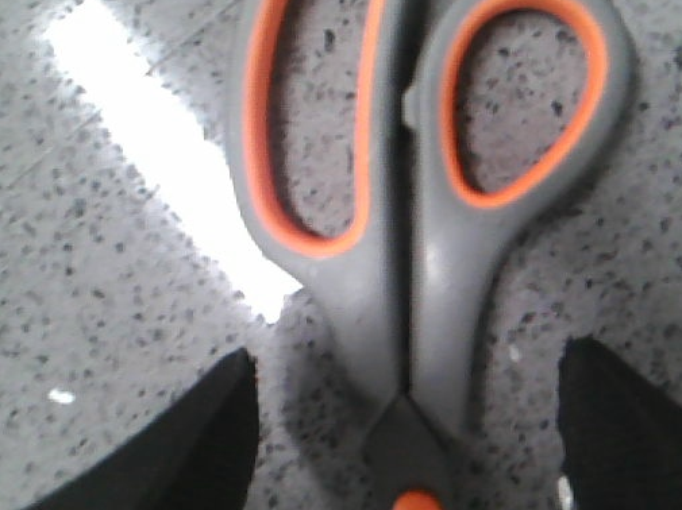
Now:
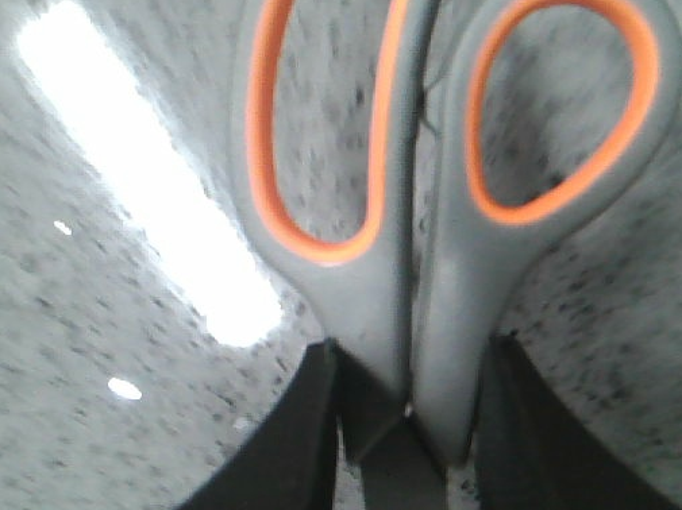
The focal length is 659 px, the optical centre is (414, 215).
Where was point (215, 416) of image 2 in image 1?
hidden
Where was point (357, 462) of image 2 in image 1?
on the gripper
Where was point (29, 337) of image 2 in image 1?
out of view
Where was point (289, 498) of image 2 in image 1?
on the gripper
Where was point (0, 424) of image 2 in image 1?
out of view
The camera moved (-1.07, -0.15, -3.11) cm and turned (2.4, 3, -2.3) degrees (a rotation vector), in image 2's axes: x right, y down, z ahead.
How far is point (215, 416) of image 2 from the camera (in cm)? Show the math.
In image 1: hidden, so can't triangulate
Depth ≈ 16.9 cm
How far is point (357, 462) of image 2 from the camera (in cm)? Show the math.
In image 1: it moves with the camera, so can't triangulate
Depth ≈ 11.1 cm
